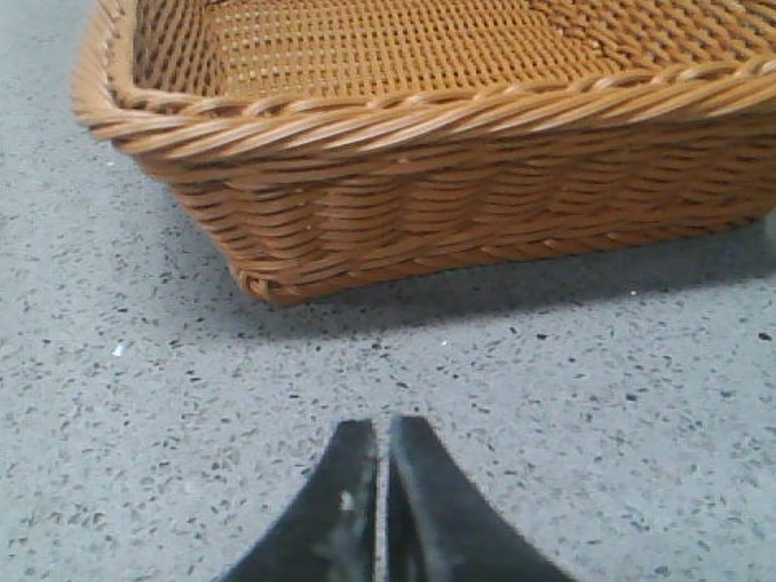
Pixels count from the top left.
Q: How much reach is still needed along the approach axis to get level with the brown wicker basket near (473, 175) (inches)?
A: 3.5 inches.
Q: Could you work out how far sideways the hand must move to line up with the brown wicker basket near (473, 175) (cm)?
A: Right 2.5 centimetres.
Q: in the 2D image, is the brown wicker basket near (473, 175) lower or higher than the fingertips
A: Higher.
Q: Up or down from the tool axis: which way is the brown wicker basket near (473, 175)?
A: Up.
